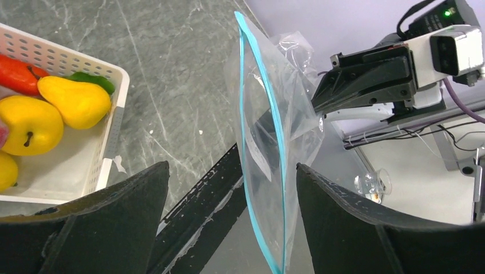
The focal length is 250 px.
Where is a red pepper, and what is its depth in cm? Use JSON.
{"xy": [20, 75], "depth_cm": 33.1}
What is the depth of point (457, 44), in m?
0.236
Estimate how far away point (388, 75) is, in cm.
28.0
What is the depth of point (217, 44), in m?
0.637
